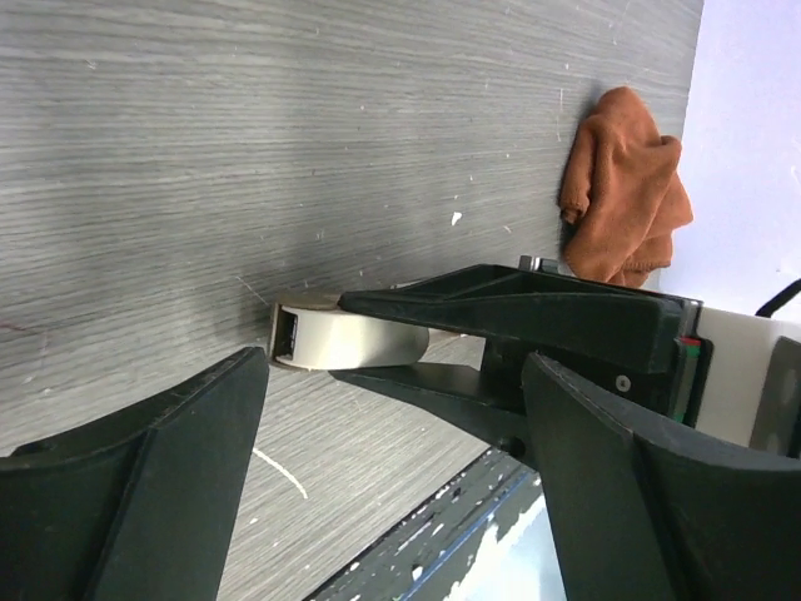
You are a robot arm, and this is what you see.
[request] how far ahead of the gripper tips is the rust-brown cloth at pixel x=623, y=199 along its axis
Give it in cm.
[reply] 24.3 cm.
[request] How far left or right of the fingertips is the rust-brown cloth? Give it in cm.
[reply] Right: 18.7 cm.
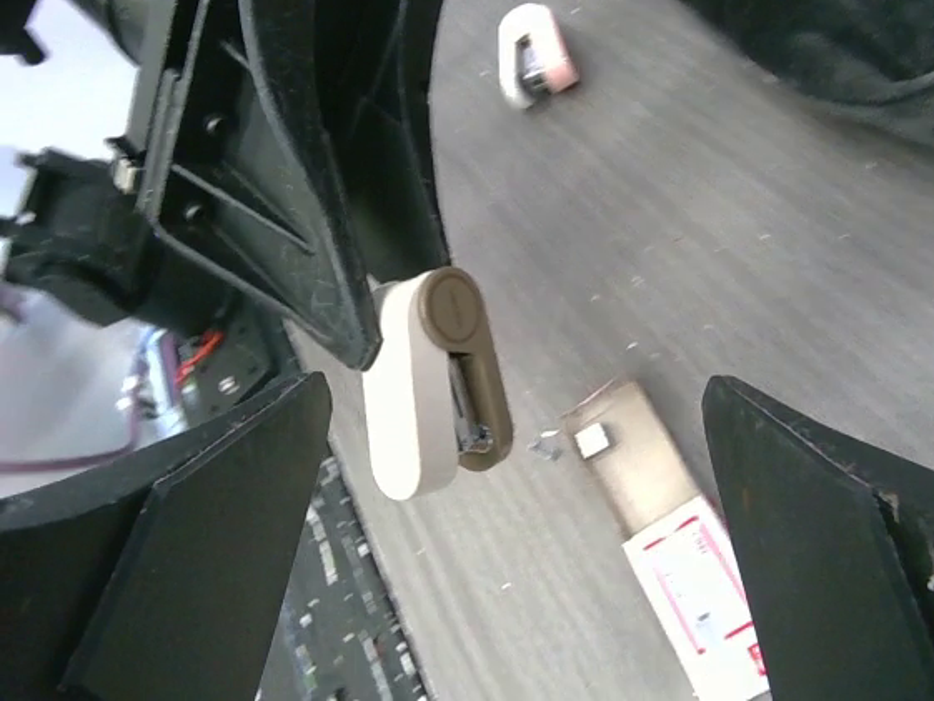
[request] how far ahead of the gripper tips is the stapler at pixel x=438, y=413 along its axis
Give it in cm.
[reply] 1.6 cm.
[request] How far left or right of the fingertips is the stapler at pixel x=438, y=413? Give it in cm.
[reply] Left: 2.2 cm.
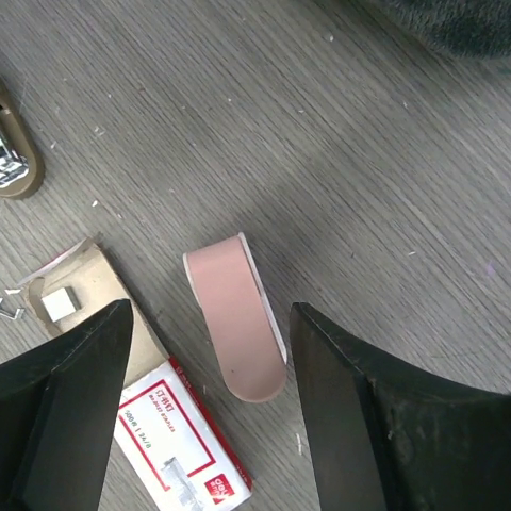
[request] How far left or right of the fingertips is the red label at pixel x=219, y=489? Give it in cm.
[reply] Right: 0.4 cm.
